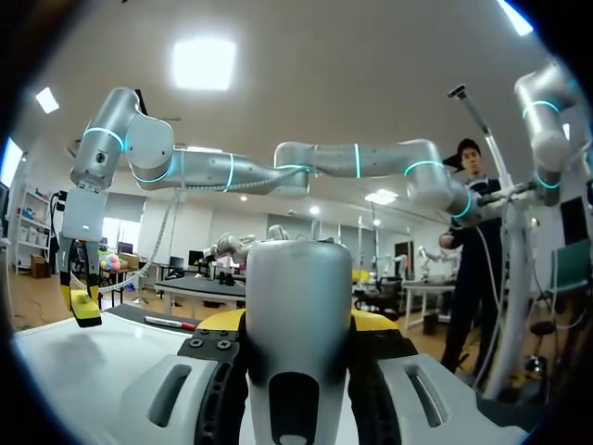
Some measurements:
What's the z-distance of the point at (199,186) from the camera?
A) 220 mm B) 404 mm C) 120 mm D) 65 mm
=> B
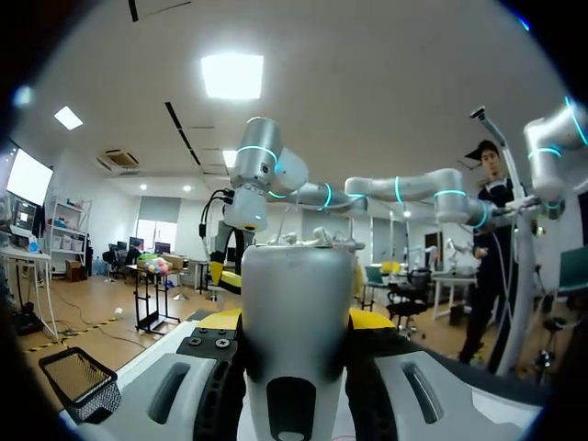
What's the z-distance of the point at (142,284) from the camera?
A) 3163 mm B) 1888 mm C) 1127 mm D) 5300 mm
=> A
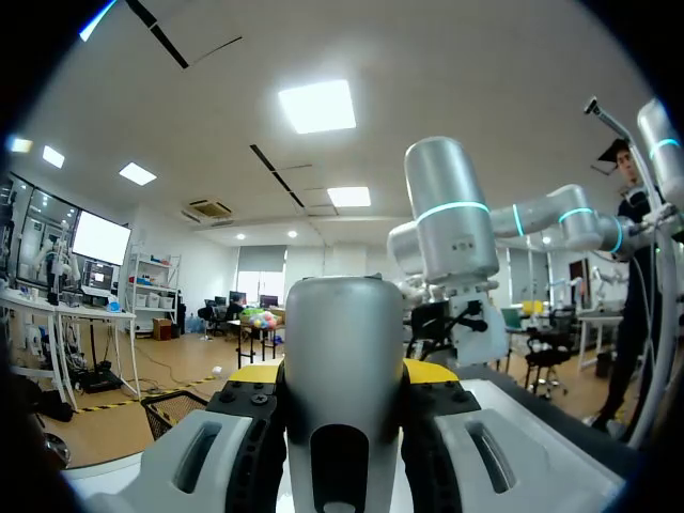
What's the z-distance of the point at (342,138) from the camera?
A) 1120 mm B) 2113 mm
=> B
